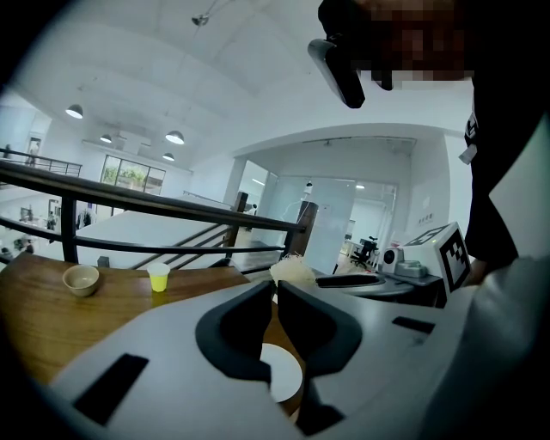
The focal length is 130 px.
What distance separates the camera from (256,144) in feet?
7.774

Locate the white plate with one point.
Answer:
(280, 378)

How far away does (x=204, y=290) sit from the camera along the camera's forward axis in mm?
401

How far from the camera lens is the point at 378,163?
2498 mm

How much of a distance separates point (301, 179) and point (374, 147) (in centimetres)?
223.9

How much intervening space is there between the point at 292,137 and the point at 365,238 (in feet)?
14.467

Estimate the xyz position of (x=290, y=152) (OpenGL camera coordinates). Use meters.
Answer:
(0.499, 2.093, -3.794)

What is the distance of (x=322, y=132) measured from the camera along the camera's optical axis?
4.984ft

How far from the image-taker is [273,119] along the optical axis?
6.799ft

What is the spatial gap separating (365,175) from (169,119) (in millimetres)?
6032

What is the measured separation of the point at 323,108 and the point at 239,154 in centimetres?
223.6

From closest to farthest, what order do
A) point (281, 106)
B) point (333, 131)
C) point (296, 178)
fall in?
1. point (333, 131)
2. point (281, 106)
3. point (296, 178)

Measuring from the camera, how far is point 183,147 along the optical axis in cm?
412.5

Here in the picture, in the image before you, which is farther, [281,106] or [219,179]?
[219,179]

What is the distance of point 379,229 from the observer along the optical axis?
3.841 m

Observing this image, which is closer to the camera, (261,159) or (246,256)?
(246,256)

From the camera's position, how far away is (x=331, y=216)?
10.878 feet

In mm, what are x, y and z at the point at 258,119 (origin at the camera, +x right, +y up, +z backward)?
(-339, 2166, -2391)
